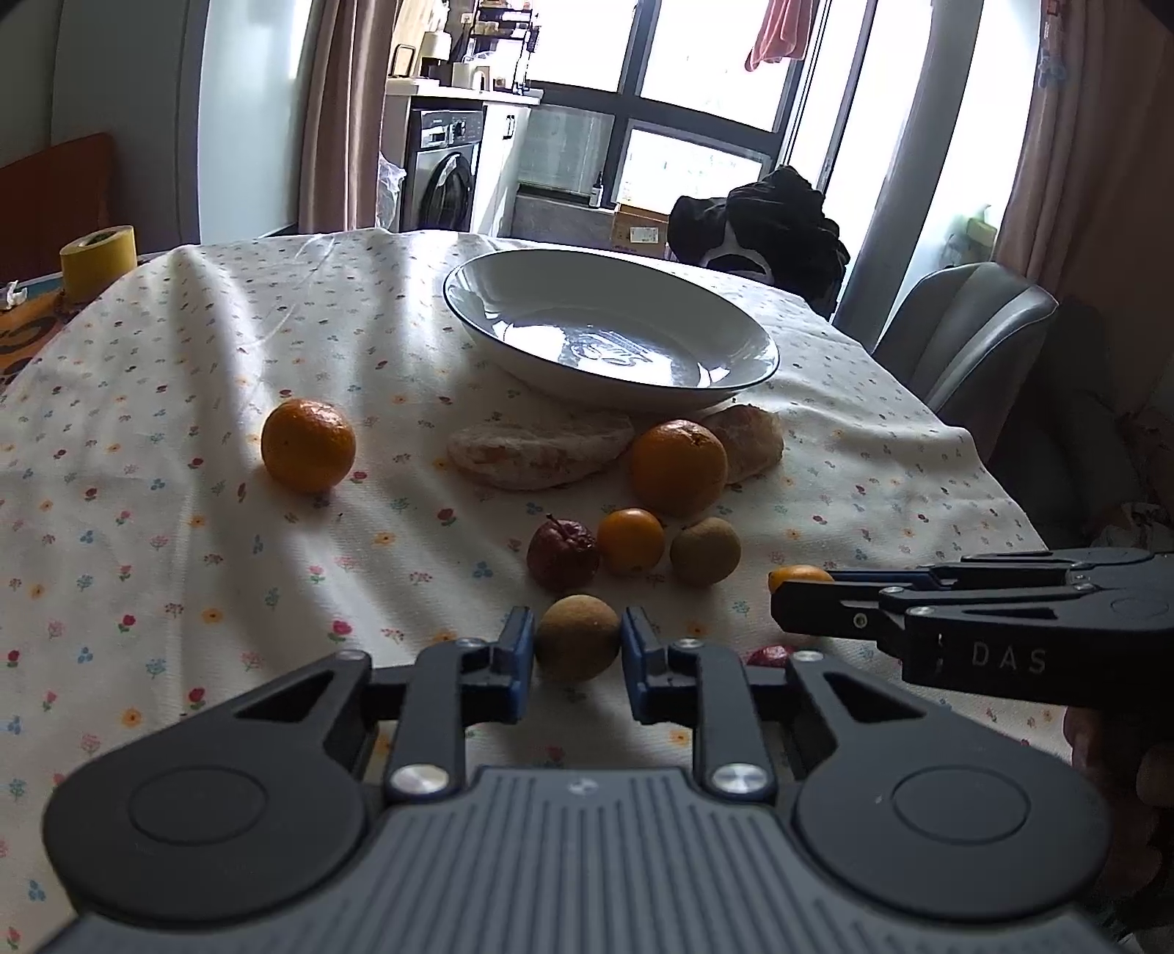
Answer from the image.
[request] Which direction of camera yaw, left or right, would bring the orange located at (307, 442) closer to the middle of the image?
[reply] Left.
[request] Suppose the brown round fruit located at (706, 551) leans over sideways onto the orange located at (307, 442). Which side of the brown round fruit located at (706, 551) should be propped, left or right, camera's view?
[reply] Left.
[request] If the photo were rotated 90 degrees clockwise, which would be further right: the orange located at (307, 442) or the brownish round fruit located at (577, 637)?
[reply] The orange.
